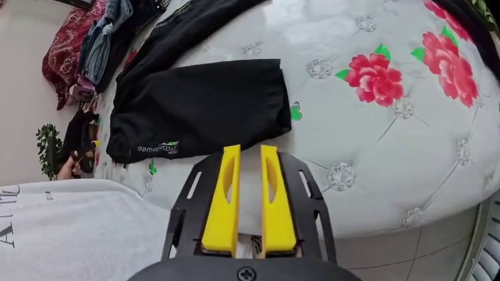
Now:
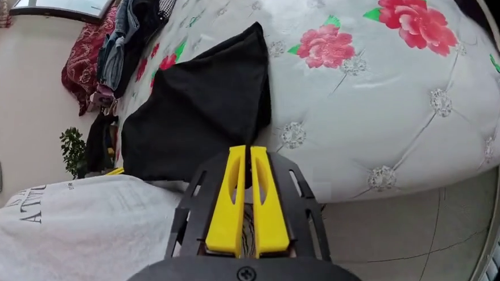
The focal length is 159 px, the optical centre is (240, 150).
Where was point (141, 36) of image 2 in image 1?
[132, 24]
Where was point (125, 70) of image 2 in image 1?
[110, 62]
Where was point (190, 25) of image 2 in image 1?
hidden
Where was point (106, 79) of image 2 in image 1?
[88, 71]
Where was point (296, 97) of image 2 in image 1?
[345, 132]
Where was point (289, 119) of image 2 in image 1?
[337, 157]
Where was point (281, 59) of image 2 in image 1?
[327, 82]
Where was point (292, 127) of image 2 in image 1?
[340, 167]
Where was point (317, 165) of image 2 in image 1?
[362, 207]
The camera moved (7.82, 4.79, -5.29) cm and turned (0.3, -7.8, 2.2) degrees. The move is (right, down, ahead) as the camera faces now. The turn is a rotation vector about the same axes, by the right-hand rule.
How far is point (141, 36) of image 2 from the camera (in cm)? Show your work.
In image 1: (132, 24)
Lens distortion: too large to triangulate
Depth by eye ≈ 64.0 cm
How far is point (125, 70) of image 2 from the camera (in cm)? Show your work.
In image 1: (110, 62)
Lens distortion: too large to triangulate
Depth by eye ≈ 82.0 cm
